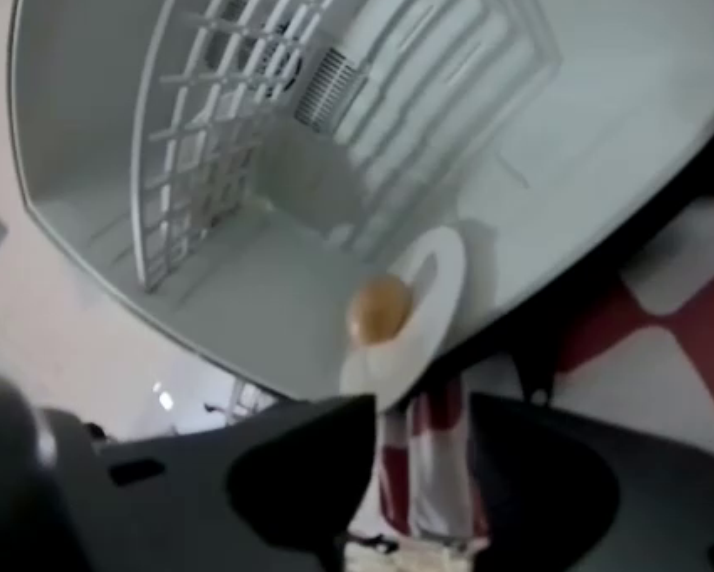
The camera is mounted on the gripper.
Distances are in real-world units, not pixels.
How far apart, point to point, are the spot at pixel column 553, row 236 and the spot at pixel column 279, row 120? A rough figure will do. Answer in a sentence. In the real scene, the spot at pixel column 553, row 236 and the spot at pixel column 279, row 120 are separated by 31 centimeters, point to point.
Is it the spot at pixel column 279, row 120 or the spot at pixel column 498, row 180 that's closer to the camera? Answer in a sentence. Of the spot at pixel column 498, row 180 and the spot at pixel column 279, row 120, the one nearer the lens is the spot at pixel column 498, row 180.
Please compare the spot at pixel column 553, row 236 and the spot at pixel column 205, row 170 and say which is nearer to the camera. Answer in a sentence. Between the spot at pixel column 553, row 236 and the spot at pixel column 205, row 170, the one more in the foreground is the spot at pixel column 553, row 236.
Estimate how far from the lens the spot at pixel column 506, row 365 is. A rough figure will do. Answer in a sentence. The spot at pixel column 506, row 365 sits 14 centimeters from the camera.
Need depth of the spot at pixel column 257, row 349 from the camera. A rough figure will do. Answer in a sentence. The camera sees the spot at pixel column 257, row 349 at a depth of 23 centimeters.
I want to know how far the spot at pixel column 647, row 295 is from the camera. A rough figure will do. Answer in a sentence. Relative to the camera, the spot at pixel column 647, row 295 sits at a depth of 7 centimeters.
